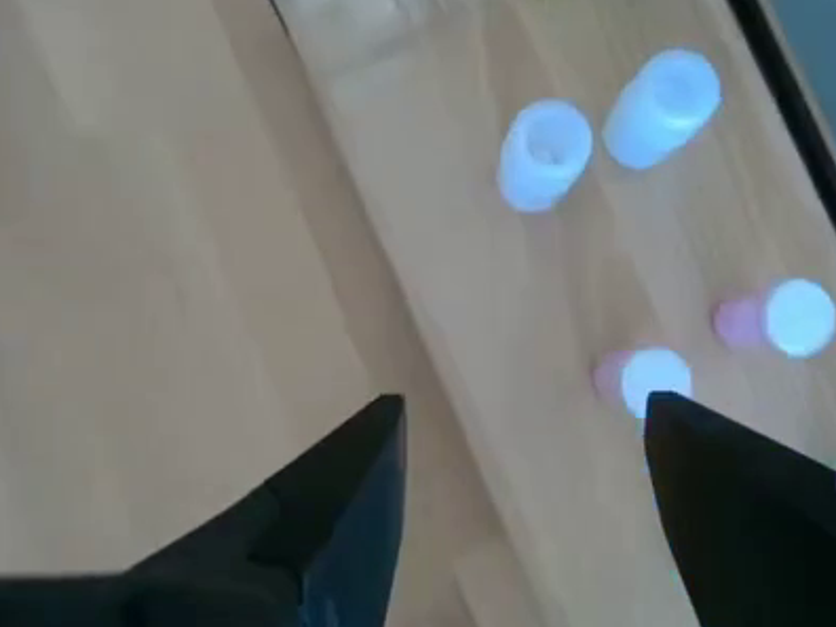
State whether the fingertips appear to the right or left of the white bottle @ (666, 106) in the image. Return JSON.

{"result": "left"}

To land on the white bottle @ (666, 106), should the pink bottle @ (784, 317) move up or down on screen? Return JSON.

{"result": "up"}

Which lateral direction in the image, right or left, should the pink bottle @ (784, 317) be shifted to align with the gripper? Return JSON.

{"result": "left"}

